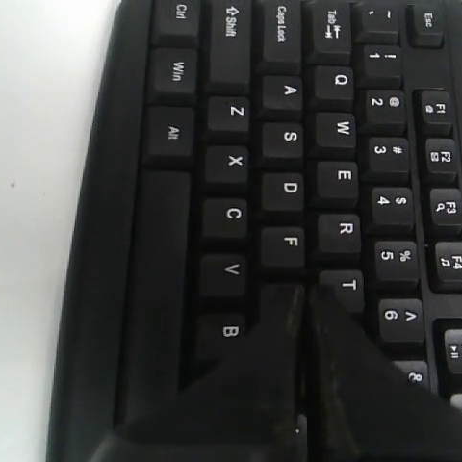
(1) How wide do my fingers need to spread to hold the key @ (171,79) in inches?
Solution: 0.7 in
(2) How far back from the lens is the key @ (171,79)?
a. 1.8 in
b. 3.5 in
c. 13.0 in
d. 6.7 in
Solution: d. 6.7 in
